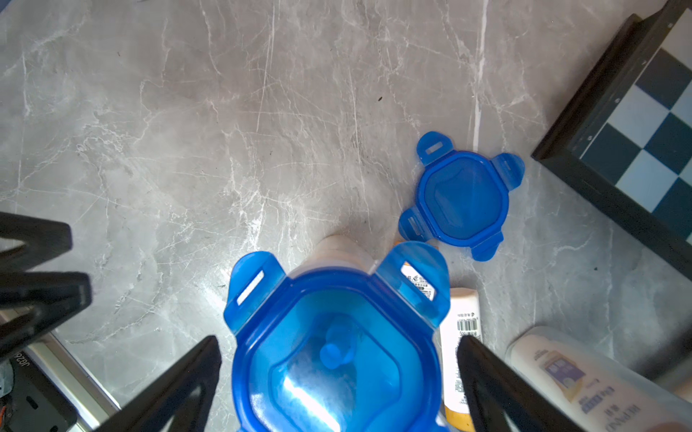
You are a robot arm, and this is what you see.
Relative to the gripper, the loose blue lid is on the right.
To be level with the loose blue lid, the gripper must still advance 15.1 centimetres.
